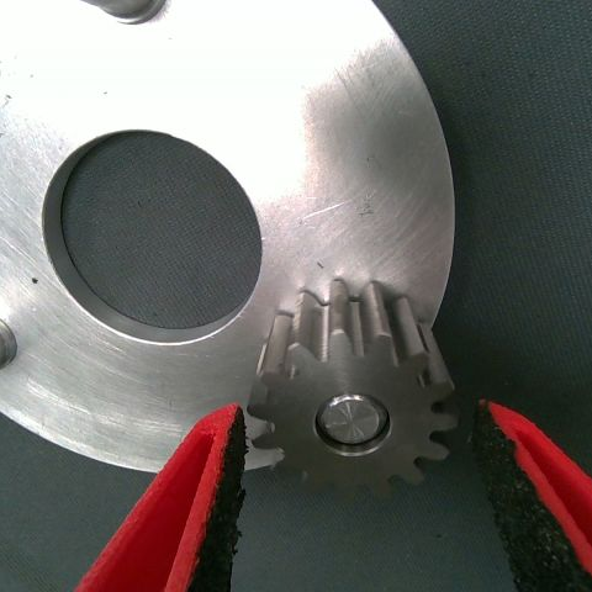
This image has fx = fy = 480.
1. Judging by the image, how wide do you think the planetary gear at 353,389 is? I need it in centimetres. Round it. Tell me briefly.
Width-wise, the planetary gear at 353,389 comes in at 4 centimetres.
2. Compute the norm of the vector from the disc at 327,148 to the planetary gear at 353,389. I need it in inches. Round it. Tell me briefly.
The disc at 327,148 and the planetary gear at 353,389 are 2 inches apart.
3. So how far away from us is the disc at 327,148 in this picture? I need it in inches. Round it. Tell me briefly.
The disc at 327,148 lies at roughly 4 inches from the camera.
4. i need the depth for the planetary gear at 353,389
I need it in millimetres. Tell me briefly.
The distance between the lens and the planetary gear at 353,389 is 89 millimetres.
